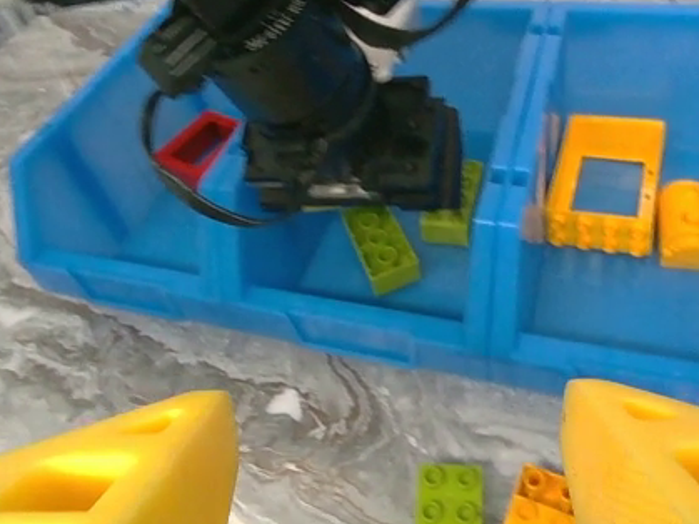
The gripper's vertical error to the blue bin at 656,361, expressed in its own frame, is 14 cm down.
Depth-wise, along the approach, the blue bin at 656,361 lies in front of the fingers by 16 cm.
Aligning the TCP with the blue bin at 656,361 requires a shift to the right.
